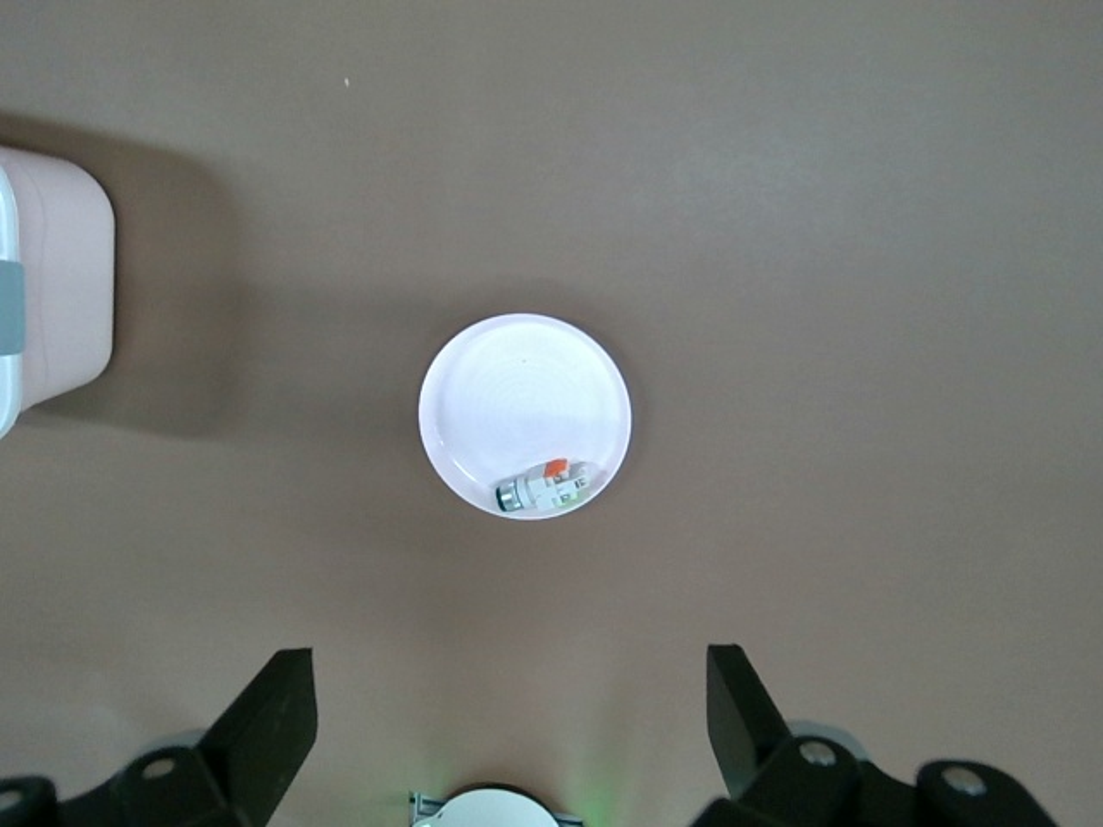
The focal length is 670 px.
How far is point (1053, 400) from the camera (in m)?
0.550
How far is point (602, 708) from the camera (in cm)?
66.4
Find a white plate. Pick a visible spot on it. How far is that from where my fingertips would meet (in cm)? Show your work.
Where the fingertips would meet: at (511, 659), depth ≈ 16.4 cm
White plate: at (523, 391), depth ≈ 57.9 cm
Forward = object depth - fingertip depth = 57.9 - 16.4 = 41.5 cm
Right of the fingertips ≈ -1.7 cm
Down from the fingertips ≈ -8.1 cm
Total distance = √(forward² + right² + down²) = √(41.5² + (-1.7)² + (-8.1)²) = 42.3 cm
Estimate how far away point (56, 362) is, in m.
0.522
